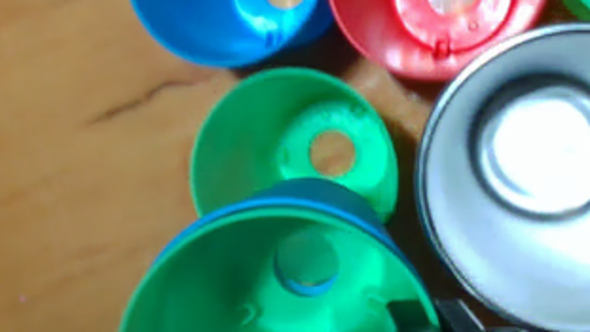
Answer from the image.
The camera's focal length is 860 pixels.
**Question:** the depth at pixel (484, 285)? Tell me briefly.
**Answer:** 10.7 inches, roughly.

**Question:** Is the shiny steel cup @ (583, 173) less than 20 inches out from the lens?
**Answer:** Yes

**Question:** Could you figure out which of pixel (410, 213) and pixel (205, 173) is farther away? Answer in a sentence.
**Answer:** Pixel (410, 213) is the farther one.

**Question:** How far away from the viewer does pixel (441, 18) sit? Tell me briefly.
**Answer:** Approximately 15.0 inches.

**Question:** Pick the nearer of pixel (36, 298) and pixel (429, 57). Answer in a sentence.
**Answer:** Pixel (429, 57) is closer to the camera.

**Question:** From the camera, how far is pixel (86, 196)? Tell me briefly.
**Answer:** Around 16.7 inches.

